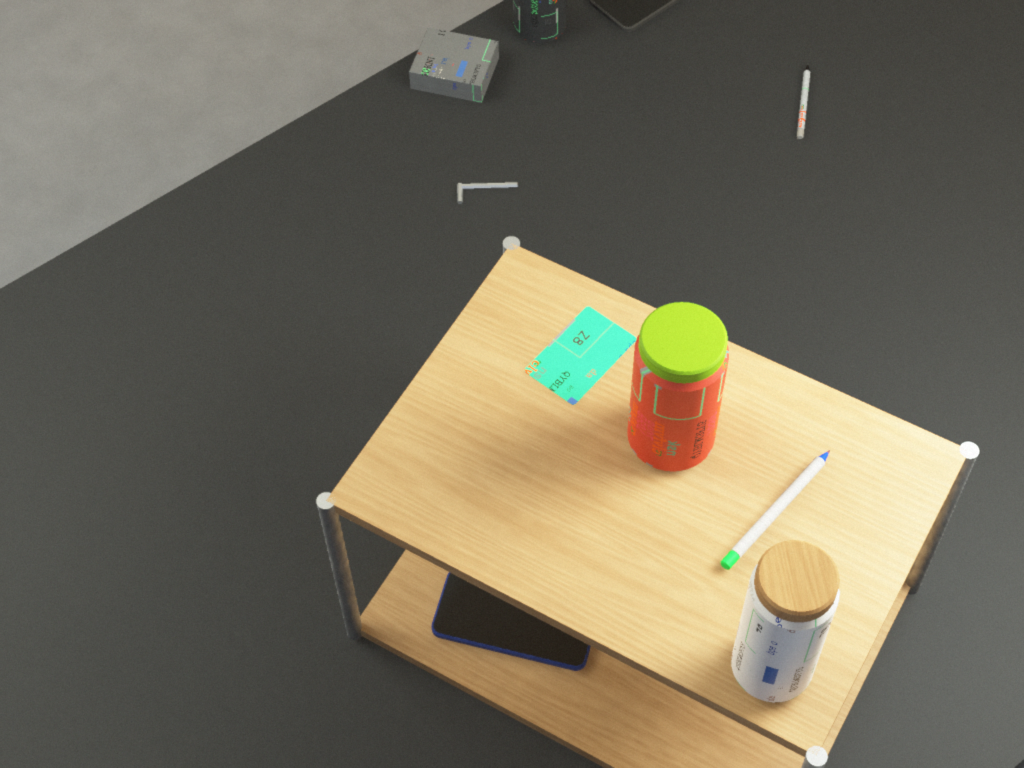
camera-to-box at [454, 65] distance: 188 centimetres
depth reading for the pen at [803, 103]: 187 centimetres
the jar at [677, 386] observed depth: 123 centimetres
